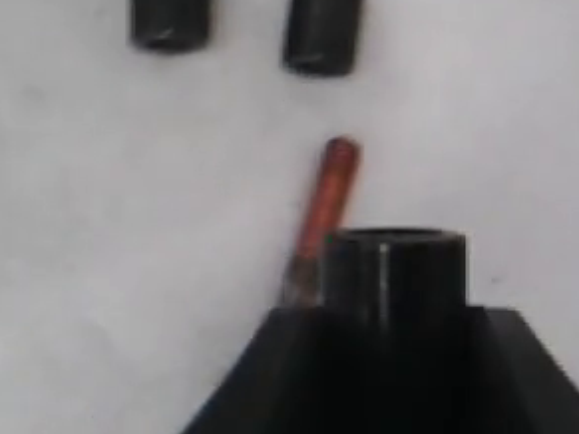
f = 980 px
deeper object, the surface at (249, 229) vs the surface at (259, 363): The surface at (249, 229).
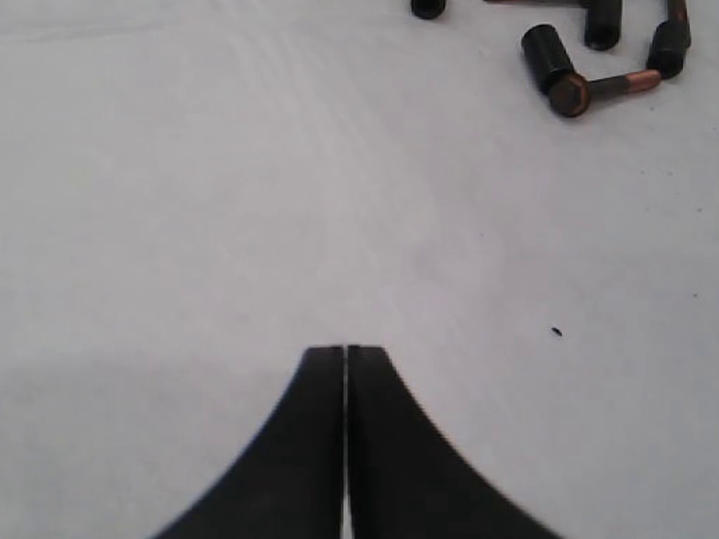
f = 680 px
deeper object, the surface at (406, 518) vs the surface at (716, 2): The surface at (716, 2).
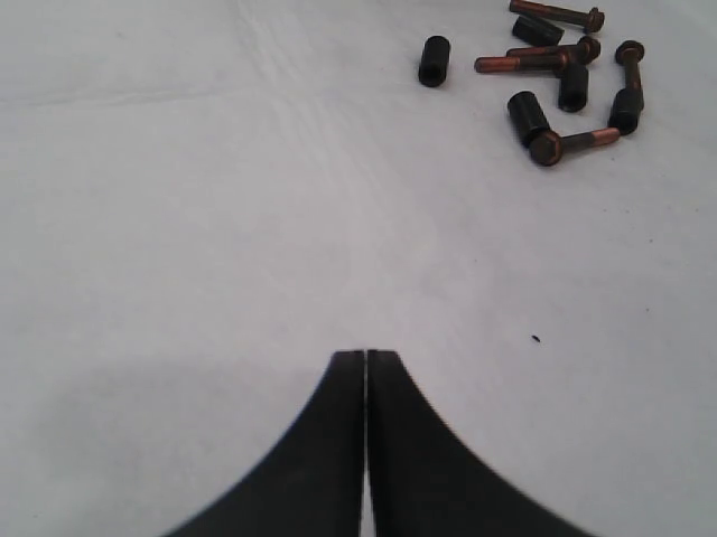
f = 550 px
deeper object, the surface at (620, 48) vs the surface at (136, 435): The surface at (620, 48).
